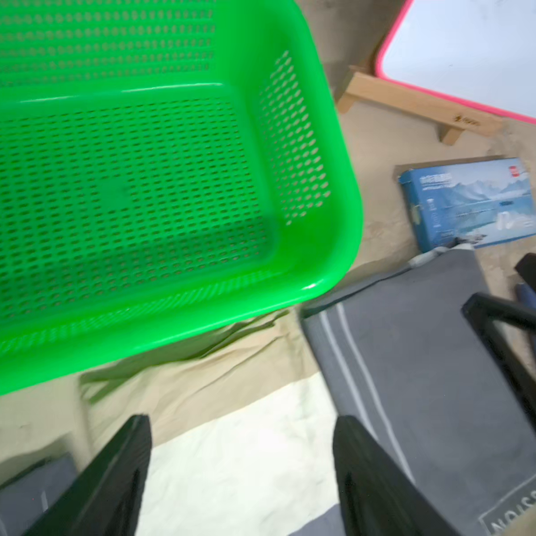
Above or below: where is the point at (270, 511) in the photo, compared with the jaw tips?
The point at (270, 511) appears below the jaw tips in the photo.
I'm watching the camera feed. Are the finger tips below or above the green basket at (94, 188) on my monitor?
In the image, the finger tips are below the green basket at (94, 188).
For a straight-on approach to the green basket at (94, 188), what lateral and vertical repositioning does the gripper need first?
Move 139mm to the left and 20mm up to align with the green basket.
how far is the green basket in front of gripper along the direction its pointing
208mm from the fingertips.
